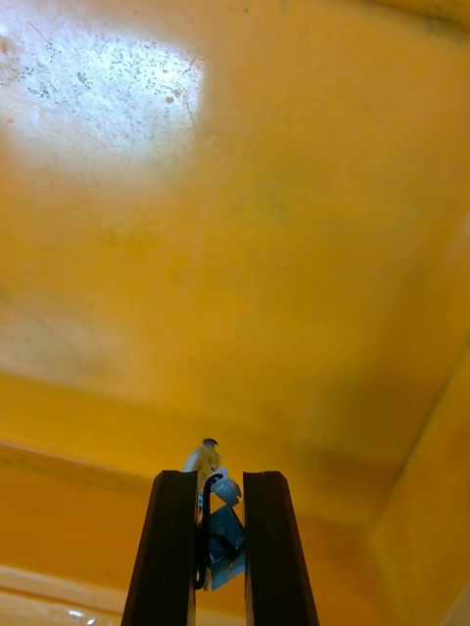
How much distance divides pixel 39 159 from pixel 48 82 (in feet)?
0.109

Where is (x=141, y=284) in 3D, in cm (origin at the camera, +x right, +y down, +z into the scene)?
(-4.3, -1.0, 19.7)

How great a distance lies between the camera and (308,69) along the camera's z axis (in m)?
0.164

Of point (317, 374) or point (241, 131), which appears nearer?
point (241, 131)

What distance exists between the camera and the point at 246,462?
0.232 m

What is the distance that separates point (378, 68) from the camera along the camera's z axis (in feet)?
0.536

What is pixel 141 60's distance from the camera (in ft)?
0.538

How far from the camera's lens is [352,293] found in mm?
195

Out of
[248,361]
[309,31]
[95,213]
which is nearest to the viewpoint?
[309,31]

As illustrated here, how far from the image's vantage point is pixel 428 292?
194 millimetres

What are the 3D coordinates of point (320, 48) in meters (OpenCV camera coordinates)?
(0.040, -0.108, 0.161)

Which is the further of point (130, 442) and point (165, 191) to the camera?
point (130, 442)

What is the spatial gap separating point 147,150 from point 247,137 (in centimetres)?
4.6

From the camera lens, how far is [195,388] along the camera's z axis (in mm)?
216

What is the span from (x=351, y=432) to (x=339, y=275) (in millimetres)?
95

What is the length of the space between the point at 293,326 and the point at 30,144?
15.4cm

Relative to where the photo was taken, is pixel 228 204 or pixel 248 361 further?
pixel 248 361

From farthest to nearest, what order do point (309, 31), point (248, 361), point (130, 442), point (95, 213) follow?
point (130, 442), point (248, 361), point (95, 213), point (309, 31)

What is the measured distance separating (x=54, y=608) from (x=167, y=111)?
9.51 inches

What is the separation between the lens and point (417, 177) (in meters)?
0.177

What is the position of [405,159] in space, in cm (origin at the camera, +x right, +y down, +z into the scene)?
(8.2, -6.6, 17.4)

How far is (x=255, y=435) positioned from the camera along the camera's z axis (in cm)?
22.5

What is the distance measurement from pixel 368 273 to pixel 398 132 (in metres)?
0.065
